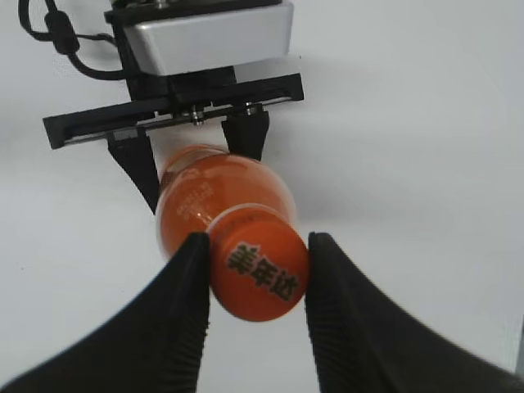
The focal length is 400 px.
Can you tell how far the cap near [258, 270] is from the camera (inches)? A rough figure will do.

4

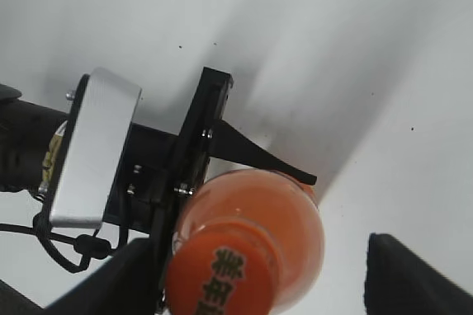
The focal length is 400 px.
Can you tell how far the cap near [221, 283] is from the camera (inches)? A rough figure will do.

4

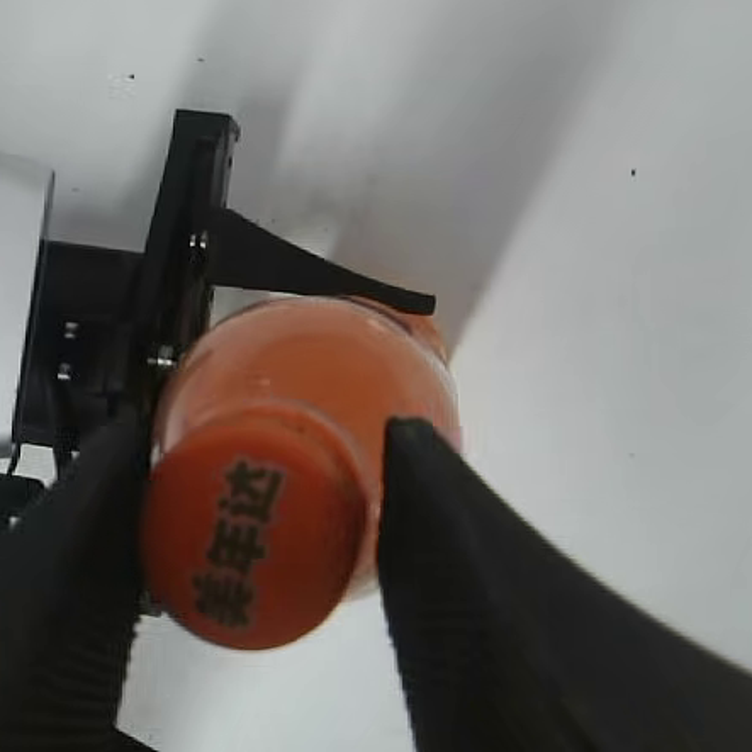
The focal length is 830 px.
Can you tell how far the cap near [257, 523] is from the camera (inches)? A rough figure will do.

4

